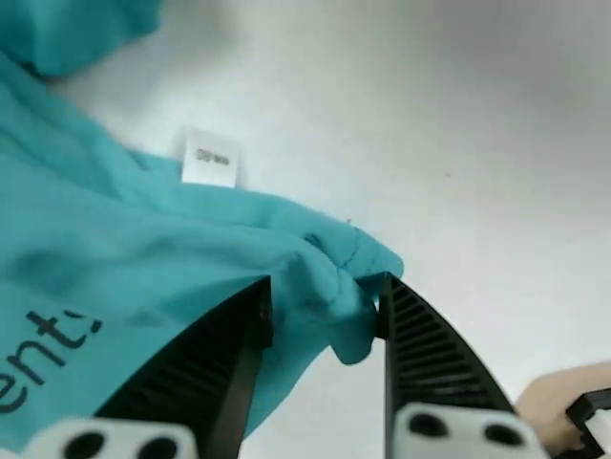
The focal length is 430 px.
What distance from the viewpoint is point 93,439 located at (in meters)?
0.072

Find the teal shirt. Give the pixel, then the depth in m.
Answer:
(143,249), 0.129 m

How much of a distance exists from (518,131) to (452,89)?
2.7 cm

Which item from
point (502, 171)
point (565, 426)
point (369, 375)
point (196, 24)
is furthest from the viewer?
point (565, 426)

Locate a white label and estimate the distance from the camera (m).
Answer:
(211,165), 0.130 m

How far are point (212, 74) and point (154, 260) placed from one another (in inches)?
2.27

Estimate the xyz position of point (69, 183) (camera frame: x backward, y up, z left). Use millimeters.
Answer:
(-121, 13, 66)

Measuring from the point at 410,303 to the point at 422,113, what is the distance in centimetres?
5.8

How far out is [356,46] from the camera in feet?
0.398

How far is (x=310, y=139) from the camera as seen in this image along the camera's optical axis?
0.133 metres

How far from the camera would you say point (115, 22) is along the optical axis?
0.106m

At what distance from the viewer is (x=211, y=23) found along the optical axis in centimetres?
11.5

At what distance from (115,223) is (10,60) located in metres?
0.049

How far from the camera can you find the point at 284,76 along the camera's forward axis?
0.124 m

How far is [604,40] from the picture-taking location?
0.414ft

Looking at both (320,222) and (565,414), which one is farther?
(565,414)

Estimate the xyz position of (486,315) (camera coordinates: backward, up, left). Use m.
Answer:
(-0.173, -0.034, -0.072)

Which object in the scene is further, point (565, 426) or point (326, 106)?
point (565, 426)

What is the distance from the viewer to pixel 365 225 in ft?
0.489
